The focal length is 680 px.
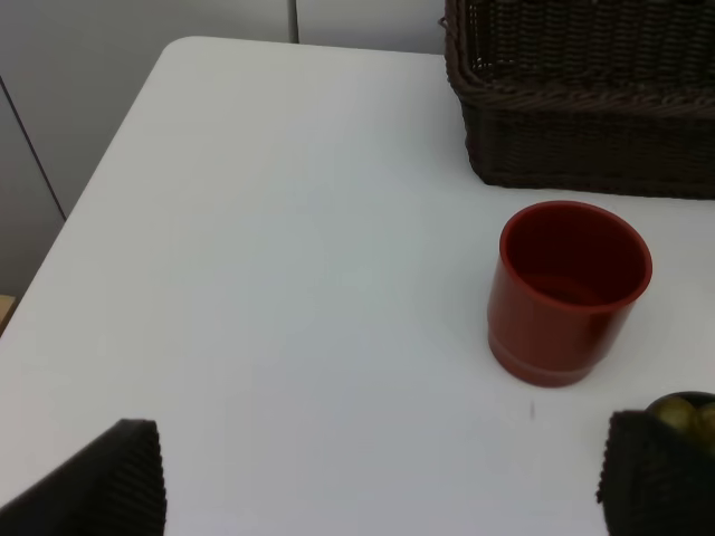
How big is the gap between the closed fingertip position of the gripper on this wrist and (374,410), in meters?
0.28

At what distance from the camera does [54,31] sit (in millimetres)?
670

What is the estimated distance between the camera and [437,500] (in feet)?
1.19

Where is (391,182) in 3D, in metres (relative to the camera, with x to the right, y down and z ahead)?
(0.022, -0.069, 0.521)

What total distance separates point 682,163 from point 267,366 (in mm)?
320

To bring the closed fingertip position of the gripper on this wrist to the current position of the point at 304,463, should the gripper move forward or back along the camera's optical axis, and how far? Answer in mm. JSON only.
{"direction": "forward", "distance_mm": 251}

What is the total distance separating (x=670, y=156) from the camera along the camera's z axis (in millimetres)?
476

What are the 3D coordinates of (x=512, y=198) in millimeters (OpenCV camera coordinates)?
(113, -56, 515)

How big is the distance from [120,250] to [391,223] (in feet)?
0.62

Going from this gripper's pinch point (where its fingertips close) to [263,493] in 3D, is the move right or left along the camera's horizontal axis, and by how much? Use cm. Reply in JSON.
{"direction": "left", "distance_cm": 5.7}

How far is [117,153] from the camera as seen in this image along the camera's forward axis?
20.88 inches

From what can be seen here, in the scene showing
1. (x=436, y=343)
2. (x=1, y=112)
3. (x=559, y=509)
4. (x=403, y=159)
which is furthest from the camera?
(x=1, y=112)

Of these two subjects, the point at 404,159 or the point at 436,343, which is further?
the point at 404,159

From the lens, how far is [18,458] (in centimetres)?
37.0

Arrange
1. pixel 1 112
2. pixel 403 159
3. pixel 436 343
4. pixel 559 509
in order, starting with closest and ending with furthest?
pixel 559 509 < pixel 436 343 < pixel 403 159 < pixel 1 112

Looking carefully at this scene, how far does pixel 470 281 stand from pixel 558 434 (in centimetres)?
11.8

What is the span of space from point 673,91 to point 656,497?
0.56 meters

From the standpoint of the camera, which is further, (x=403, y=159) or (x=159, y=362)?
(x=403, y=159)

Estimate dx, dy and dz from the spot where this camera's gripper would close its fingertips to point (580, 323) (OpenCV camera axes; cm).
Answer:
(10.8, -0.4, 22.6)

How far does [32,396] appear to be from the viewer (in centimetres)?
39.4

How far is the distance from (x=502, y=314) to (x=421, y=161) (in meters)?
0.19

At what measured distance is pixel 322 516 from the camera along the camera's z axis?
0.36 metres

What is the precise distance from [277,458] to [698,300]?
29.4 centimetres

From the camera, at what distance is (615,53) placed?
0.58 meters

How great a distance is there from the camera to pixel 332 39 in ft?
2.14

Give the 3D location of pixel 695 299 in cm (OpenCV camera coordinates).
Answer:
(22.1, 1.8, 45.6)

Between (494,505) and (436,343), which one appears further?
(436,343)
